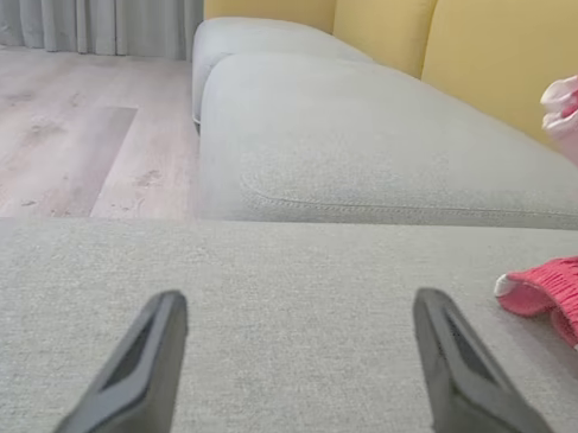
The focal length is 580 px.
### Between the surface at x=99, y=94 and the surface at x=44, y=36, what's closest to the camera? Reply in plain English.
Pretty sure it's the surface at x=99, y=94.

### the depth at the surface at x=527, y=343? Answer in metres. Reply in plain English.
Looks like 0.31 meters.

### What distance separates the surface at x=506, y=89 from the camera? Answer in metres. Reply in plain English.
Roughly 1.22 meters from the viewpoint.

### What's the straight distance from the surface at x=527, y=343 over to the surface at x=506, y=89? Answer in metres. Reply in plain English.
Roughly 1.02 meters in a straight line.

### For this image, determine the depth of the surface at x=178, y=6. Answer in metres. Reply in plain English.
Close to 3.59 meters.

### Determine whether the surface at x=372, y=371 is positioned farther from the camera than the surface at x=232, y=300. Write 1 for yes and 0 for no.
0

